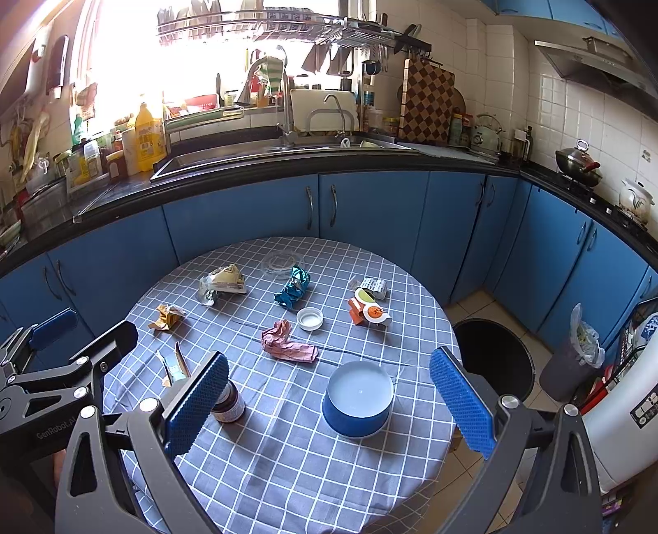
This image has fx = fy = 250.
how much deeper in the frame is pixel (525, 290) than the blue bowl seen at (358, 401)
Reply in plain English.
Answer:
Along the optical axis, pixel (525, 290) is offset behind the blue bowl seen at (358, 401) by 84.1 cm.
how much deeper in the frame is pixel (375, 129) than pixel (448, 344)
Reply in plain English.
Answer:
Along the optical axis, pixel (375, 129) is offset behind pixel (448, 344) by 66.2 cm.
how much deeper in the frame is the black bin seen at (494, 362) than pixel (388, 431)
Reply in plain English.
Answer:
Along the optical axis, the black bin seen at (494, 362) is offset behind pixel (388, 431) by 24.4 cm.
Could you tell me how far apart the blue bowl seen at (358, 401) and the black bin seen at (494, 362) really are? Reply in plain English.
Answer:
The distance separating the blue bowl seen at (358, 401) and the black bin seen at (494, 362) is roughly 45.8 cm.
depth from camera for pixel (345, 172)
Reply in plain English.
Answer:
The distance from the camera to pixel (345, 172) is 60.3 cm.
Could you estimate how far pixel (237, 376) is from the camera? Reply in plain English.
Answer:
The estimated depth of pixel (237, 376) from the camera is 30.6 cm.
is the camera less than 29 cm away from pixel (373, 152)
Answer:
No
